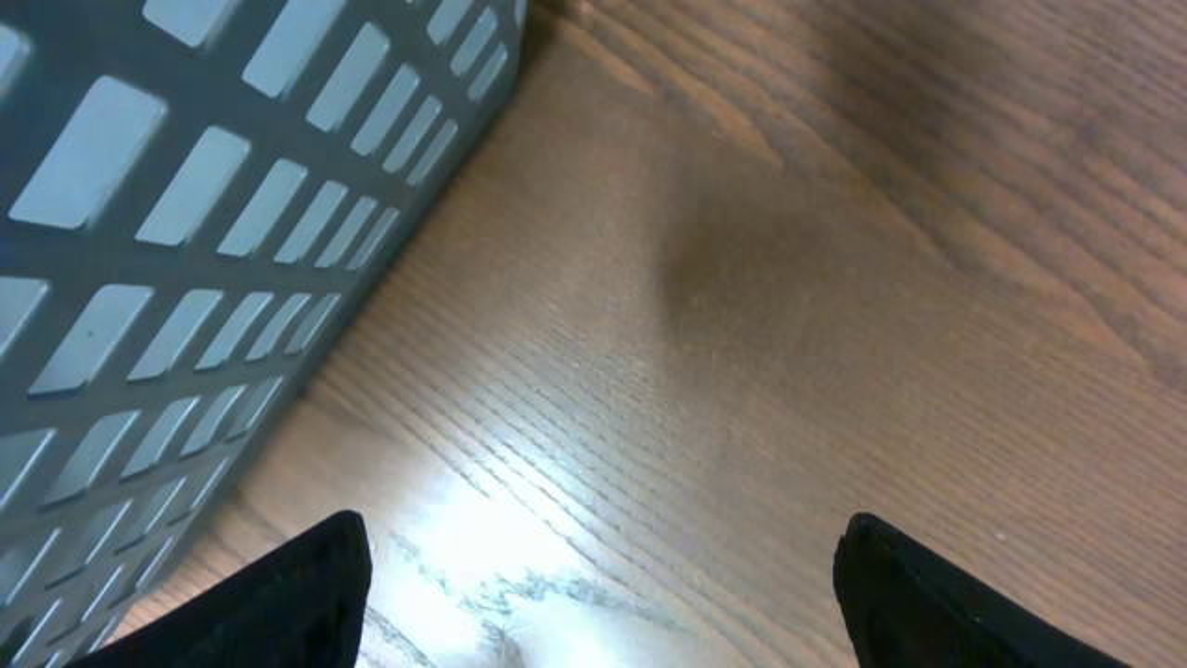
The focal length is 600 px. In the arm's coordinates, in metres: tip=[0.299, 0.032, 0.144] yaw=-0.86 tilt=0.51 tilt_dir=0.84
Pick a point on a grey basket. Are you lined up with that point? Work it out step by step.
Grey basket: pixel (242, 132)
Going straight down, the gripper lands at: (620, 433)
Error right in the image ≈ -0.072 m
Error up in the image ≈ 0.074 m
Image right, in the arm's axes = (cos(yaw), sin(yaw)) = (cos(-0.86), sin(-0.86)) = (0.652, -0.758)
Image up, in the arm's axes = (-sin(yaw), cos(yaw)) = (0.758, 0.652)
Move = error right × image right + error up × image up = -0.072 × (0.652, -0.758) + 0.074 × (0.758, 0.652) = (0.009, 0.103) m
Goal = tip + move = (0.299, 0.032) + (0.009, 0.103) = (0.308, 0.135) m
Distance to move = √(0.009² + 0.103²) = 0.103 m
Lined up (within 0.02 m)? 0.103 ≥ 0.02, so no
